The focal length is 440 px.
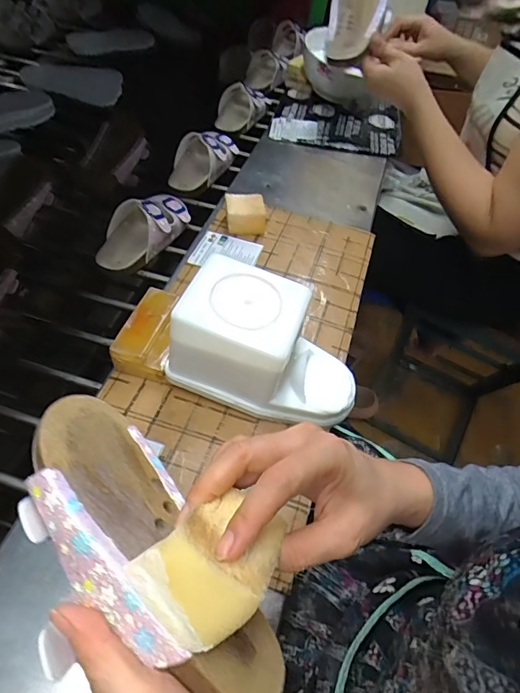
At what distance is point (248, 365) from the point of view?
386mm

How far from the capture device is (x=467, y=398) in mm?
1480

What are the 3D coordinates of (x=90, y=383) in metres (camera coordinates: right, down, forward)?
(-0.200, 0.044, 0.515)

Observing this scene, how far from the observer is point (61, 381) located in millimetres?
518

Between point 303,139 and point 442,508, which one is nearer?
point 442,508

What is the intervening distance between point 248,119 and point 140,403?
71.9 centimetres

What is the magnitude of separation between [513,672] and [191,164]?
0.801m

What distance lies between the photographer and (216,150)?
30.42 inches

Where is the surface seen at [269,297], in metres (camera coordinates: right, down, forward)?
(0.009, -0.045, 0.402)

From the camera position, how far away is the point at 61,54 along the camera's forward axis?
1110 millimetres

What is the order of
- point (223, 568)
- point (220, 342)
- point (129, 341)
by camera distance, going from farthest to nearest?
point (129, 341) > point (220, 342) > point (223, 568)

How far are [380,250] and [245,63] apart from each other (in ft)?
2.053

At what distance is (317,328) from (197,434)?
0.642 feet

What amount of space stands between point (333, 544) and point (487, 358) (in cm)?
98.4

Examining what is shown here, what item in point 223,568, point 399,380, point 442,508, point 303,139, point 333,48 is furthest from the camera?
point 399,380

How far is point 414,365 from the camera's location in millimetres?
1506

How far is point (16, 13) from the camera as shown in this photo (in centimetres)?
112.8

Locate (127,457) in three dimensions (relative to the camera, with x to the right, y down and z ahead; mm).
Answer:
(-84, 70, 277)

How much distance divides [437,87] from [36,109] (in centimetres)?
118.9

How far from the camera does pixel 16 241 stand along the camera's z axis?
0.656 metres

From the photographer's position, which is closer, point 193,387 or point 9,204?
point 193,387

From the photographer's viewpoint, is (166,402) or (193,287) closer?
(193,287)

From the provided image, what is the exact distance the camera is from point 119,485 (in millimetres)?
251
